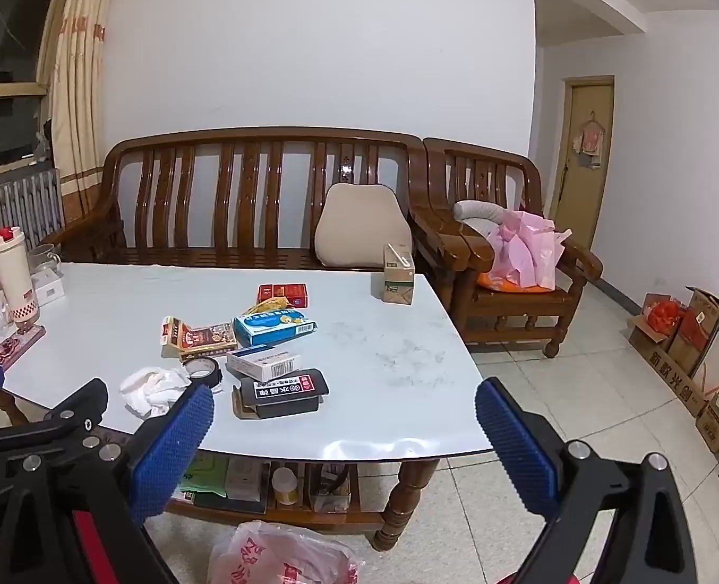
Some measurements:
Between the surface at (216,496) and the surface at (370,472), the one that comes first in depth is the surface at (216,496).
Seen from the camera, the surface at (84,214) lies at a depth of 1145 mm.
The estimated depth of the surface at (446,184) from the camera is 1449 mm.
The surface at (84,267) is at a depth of 649 mm.
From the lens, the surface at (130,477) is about 56 mm away.
